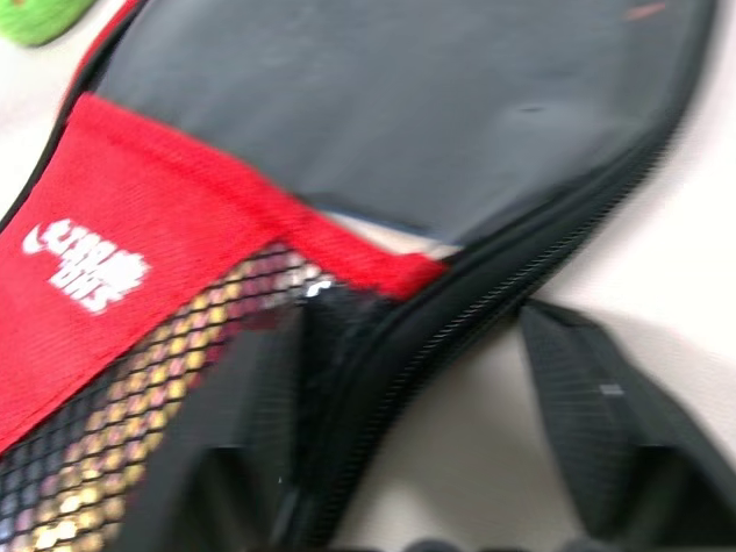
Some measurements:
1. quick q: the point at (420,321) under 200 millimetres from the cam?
Yes
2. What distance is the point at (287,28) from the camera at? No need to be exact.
Approximately 132 millimetres
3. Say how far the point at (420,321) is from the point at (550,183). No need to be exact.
Approximately 39 millimetres
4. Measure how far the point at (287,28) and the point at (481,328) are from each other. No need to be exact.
Approximately 103 millimetres
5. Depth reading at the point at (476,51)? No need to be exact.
Approximately 109 millimetres
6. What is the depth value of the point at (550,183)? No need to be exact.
Approximately 92 millimetres
